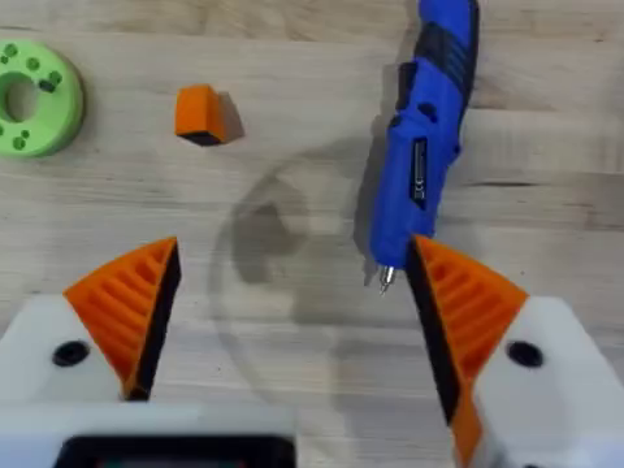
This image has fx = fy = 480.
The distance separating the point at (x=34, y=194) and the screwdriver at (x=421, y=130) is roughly 31 centimetres.
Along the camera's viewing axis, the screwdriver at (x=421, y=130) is 34 centimetres out.
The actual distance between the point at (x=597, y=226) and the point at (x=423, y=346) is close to 17 centimetres.
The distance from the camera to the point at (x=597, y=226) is 39 centimetres.
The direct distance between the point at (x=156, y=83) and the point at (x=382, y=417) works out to 33 centimetres.
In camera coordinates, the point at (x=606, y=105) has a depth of 39 centimetres.
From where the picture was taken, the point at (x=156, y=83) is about 37 centimetres away.
